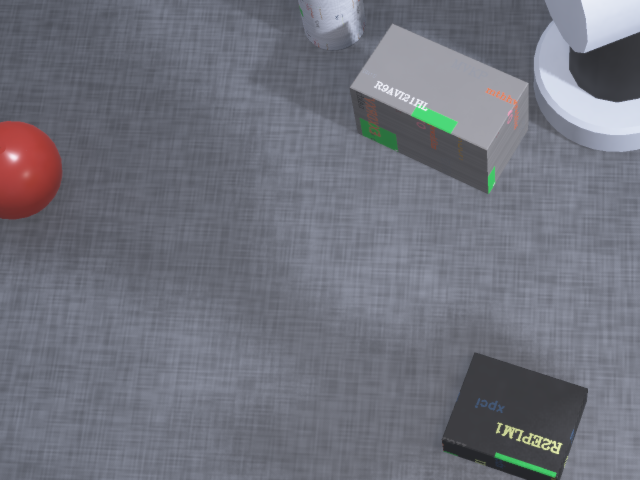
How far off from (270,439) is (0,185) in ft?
0.963

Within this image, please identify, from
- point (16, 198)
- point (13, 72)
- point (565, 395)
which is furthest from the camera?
point (13, 72)

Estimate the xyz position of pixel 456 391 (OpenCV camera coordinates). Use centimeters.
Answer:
(10.3, 11.5, 118.7)

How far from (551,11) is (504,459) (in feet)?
1.101

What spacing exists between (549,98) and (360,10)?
0.580 ft

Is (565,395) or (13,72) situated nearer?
(565,395)

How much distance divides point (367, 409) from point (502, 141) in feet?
0.765

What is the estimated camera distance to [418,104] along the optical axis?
47.88 inches

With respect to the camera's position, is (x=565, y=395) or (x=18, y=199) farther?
(x=18, y=199)

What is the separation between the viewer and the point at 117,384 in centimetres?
122.1

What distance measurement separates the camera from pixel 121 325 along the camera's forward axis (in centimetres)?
124.3

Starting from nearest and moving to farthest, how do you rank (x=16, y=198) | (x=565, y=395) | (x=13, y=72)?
(x=565, y=395), (x=16, y=198), (x=13, y=72)

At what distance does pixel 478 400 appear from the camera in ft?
3.775

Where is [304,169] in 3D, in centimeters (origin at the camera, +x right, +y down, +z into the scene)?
(-1.3, -5.8, 128.6)

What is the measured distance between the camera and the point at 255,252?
125.8cm

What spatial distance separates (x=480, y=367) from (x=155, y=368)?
25.4cm

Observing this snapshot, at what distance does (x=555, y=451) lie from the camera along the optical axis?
1.127 meters

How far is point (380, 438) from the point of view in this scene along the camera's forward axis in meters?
1.177

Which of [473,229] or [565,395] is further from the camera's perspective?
[473,229]

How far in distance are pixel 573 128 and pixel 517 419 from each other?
0.250m

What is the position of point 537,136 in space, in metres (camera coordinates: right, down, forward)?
(0.177, -0.084, 1.275)

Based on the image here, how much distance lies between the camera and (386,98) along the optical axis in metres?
1.222

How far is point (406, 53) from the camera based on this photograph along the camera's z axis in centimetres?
123.8
